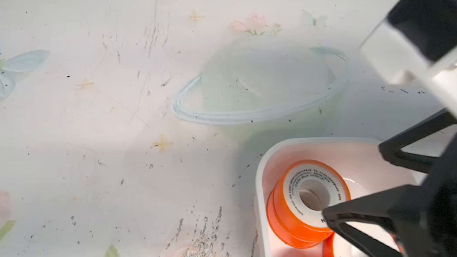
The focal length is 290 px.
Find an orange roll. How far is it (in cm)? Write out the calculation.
Location: (310, 188)
Endpoints: (287, 243), (326, 164)
Size in pixels = √((326 - 287)² + (243 - 164)²) = 88 px
Actual size ≈ 8.7 cm
Depth = focal length × actual size / size in pixels = 290 × 8.7 / 88 = 28.7 cm
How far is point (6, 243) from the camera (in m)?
0.30
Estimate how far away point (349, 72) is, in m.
0.44
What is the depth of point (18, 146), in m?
0.35
